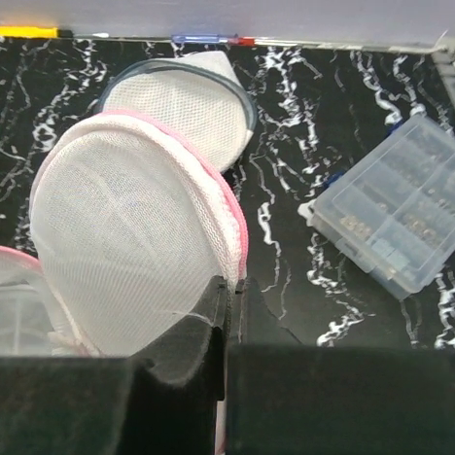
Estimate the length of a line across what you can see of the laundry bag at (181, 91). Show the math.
True span: about 15.5 cm
Edge pixels: (130, 66), (254, 127)
Span in pixels = sqrt((254 - 130)^2 + (127 - 66)^2) = 138 px
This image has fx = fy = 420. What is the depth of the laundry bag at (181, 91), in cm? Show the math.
Depth = focal length * true span / span in pixels = 420 * 15.5 / 138 = 47.2 cm
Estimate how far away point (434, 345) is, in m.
0.411
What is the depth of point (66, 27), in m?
0.587
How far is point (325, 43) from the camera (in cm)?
63.0
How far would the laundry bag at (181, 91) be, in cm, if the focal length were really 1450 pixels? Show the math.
Depth = focal length * true span / span in pixels = 1450 * 15.5 / 138 = 162.9 cm
